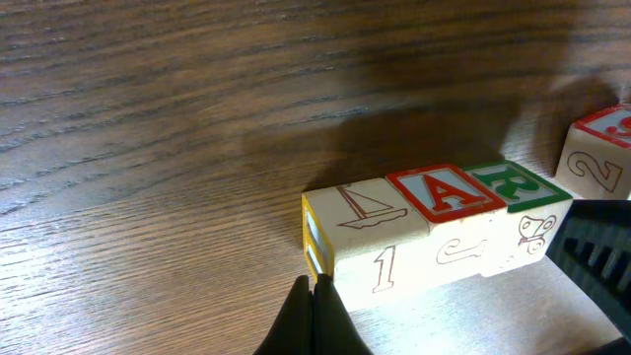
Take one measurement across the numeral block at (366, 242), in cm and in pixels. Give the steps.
Actual size ≈ 4.0 cm
Edge pixels: (355, 182), (378, 302)
Apparent size = √((378 - 355)² + (302 - 182)²) = 122 px
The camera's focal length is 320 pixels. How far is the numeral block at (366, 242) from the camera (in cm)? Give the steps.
Distance = focal length · actual size / apparent size = 320 · 4.0 / 122 = 10.5 cm
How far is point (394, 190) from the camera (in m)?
0.109
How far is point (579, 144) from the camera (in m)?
0.133
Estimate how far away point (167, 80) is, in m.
0.079
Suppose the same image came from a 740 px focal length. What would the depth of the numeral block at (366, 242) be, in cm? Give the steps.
Distance = focal length · actual size / apparent size = 740 · 4.0 / 122 = 24.3 cm
